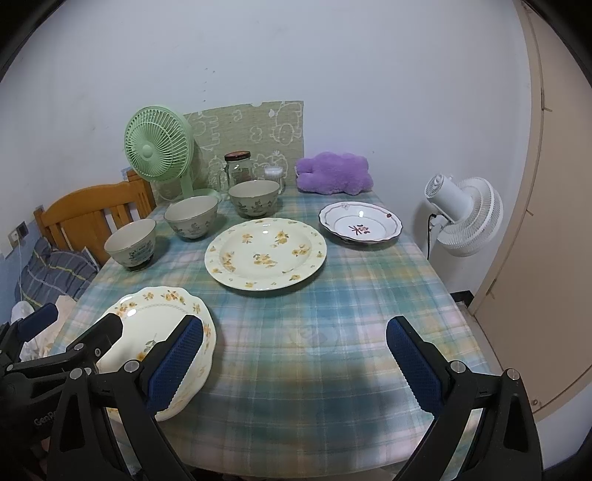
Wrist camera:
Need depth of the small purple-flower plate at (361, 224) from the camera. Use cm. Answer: 49.6 cm.
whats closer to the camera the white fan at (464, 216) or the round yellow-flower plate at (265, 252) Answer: The round yellow-flower plate.
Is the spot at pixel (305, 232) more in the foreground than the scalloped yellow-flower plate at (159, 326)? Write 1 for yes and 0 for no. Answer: 0
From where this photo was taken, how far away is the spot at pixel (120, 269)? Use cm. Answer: 39.5 cm.
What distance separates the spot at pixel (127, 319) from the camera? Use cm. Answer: 27.1 cm.
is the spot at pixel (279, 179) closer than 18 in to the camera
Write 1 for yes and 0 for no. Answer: 0
